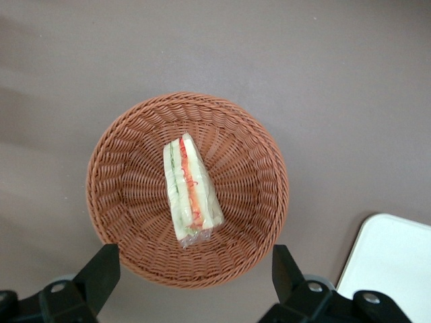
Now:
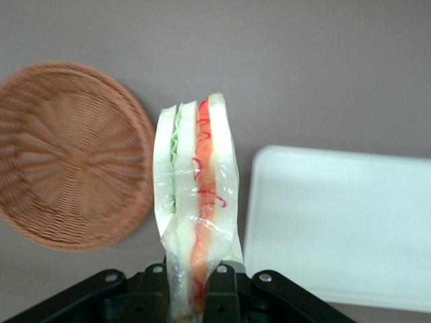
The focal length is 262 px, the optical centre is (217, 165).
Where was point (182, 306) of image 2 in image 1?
moved
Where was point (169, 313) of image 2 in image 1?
on the gripper
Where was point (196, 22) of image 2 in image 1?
[341, 78]
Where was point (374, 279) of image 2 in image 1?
out of view
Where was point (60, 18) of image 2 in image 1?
[203, 42]
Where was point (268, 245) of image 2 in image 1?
hidden
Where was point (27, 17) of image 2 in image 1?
[169, 34]
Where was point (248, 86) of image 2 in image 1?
[375, 151]
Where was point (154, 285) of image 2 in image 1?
on the gripper
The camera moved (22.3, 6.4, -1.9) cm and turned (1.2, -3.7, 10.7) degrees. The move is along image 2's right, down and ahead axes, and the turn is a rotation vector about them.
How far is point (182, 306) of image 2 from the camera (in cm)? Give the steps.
Match in image 1: it moved, so can't triangulate
Depth ≈ 11.0 cm
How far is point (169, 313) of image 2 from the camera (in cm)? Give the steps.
Match in image 1: it moves with the camera, so can't triangulate
Depth ≈ 11.4 cm
